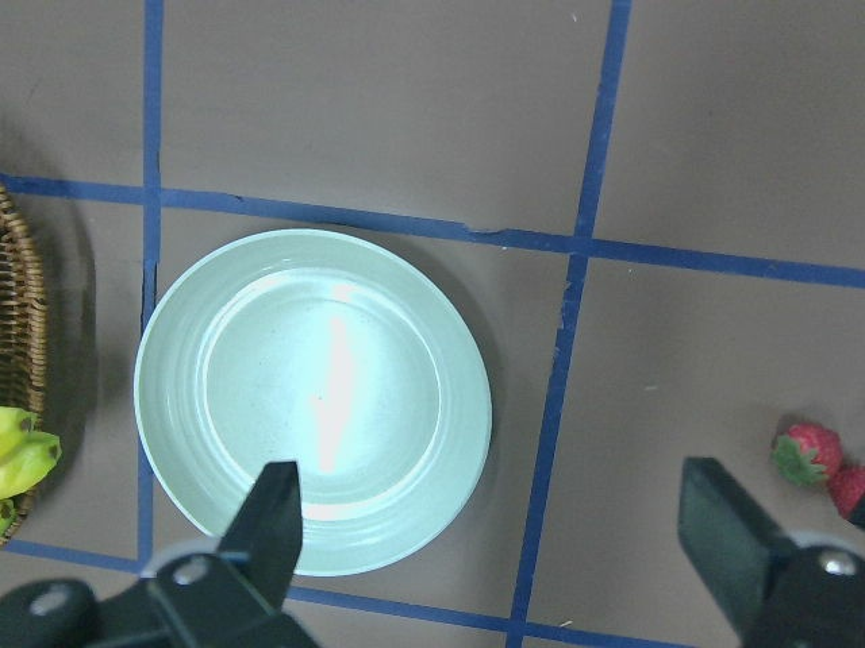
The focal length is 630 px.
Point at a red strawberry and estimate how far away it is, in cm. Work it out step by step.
Pixel: (806, 452)
Opposite edges: (807, 424), (807, 483)
Apparent span = 483 - 424 = 59 px
True span: about 3.1 cm
Depth = focal length * true span / apparent span = 630 * 3.1 / 59 = 33.1 cm
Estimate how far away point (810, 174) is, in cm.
32.2
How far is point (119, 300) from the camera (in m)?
0.367
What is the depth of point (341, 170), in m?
0.341
